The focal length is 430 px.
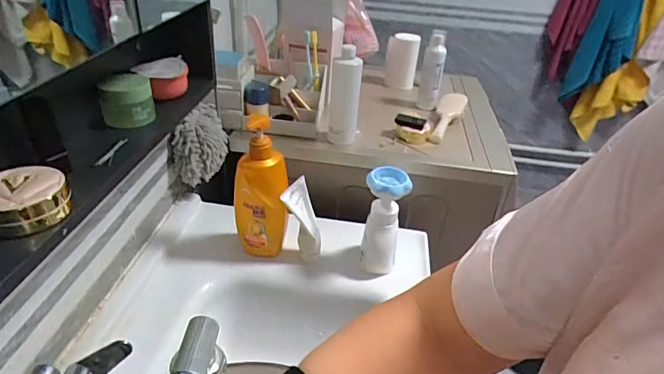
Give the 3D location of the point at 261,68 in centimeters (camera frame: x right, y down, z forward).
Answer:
(-15.6, -26.0, 95.3)

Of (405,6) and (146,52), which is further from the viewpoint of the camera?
(405,6)

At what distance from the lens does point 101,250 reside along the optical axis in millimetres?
640

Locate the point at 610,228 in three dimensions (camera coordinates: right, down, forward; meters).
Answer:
(0.143, 0.021, 0.222)

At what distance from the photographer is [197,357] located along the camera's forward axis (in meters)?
0.359

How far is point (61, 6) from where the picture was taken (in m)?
2.006

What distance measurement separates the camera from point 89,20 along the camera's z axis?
6.742 ft

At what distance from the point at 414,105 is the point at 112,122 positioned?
2.605 feet

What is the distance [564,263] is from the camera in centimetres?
24.6

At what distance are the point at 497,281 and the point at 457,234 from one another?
2.302 ft

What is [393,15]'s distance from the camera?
1793 millimetres

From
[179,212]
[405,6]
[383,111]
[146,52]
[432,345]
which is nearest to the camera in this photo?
[432,345]

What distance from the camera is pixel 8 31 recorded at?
2.138 meters

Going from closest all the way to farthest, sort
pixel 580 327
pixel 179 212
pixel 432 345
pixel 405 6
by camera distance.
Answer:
pixel 580 327
pixel 432 345
pixel 179 212
pixel 405 6

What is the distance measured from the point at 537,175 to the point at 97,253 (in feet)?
7.907

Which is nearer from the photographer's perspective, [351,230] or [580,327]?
[580,327]

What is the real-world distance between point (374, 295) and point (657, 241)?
622 millimetres

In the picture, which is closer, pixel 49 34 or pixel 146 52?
pixel 146 52

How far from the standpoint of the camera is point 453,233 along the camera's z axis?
0.949 metres

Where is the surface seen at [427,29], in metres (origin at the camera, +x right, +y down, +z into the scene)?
(0.433, -0.711, 1.966)

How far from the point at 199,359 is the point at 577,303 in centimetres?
28.3

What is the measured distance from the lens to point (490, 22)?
1.973 m

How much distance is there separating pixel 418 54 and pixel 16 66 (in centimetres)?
217.5
